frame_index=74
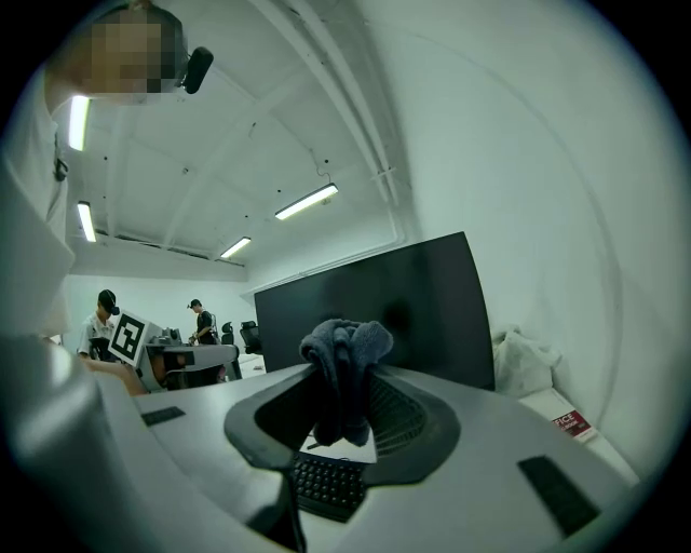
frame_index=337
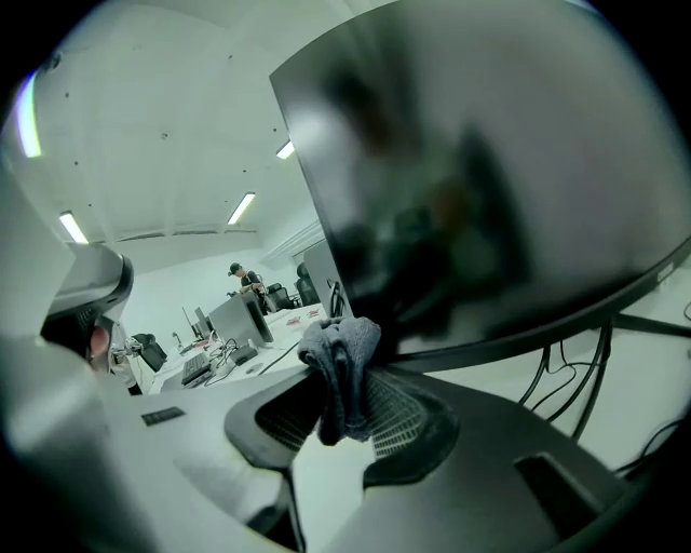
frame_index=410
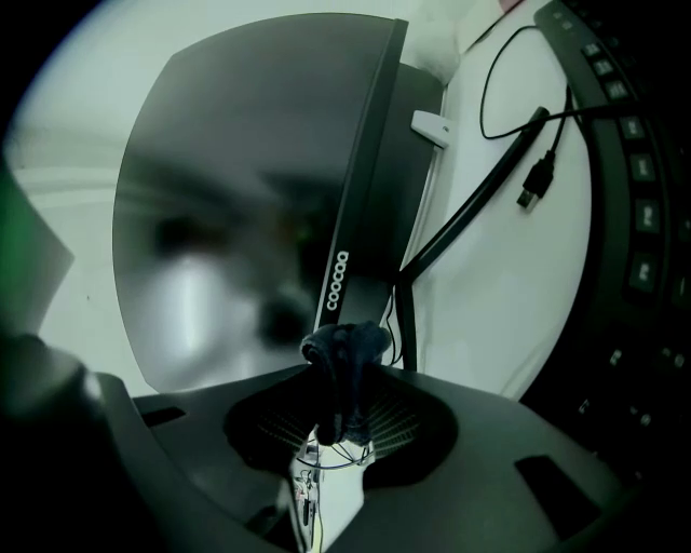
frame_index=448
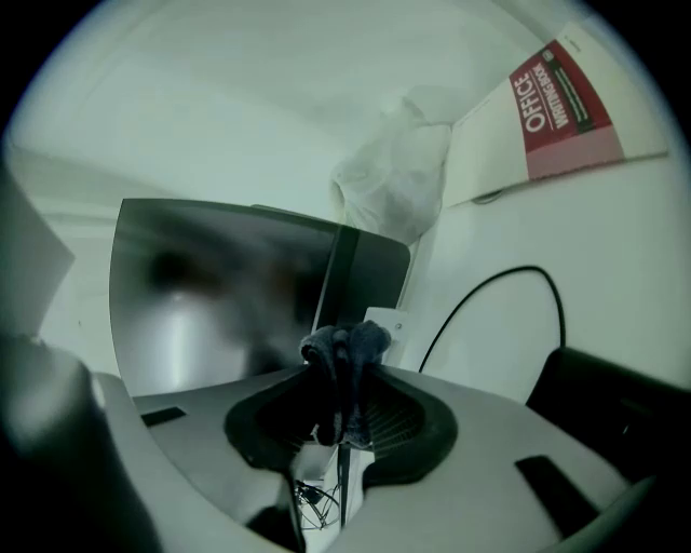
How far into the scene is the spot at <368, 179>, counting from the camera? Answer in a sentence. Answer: From where the picture was taken, the spot at <368, 179> is about 0.7 ft away.
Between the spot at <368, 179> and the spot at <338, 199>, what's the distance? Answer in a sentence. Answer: The estimated distance from the spot at <338, 199> to the spot at <368, 179> is 0.3 ft.
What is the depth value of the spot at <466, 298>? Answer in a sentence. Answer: The camera's distance to the spot at <466, 298> comes out to 0.4 ft.
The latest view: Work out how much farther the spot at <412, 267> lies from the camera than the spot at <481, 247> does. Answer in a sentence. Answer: The difference in camera distance, the spot at <412, 267> minus the spot at <481, 247>, is 0.4 ft.
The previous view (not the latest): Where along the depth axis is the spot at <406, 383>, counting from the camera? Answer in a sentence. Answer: From the lens, the spot at <406, 383> is about 0.2 ft away.
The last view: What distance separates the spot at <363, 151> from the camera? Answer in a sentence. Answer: Measured from the camera, the spot at <363, 151> is 0.7 ft away.
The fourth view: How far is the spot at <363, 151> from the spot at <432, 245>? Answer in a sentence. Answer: Taking depth into account, the spot at <363, 151> and the spot at <432, 245> are 0.6 ft apart.
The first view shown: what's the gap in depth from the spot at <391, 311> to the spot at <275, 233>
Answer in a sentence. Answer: The depth of the spot at <275, 233> exceeds that of the spot at <391, 311> by 12.4 ft.
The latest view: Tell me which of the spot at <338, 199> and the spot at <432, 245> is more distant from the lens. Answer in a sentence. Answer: Measured from the camera, the farther of the spot at <338, 199> and the spot at <432, 245> is the spot at <338, 199>.
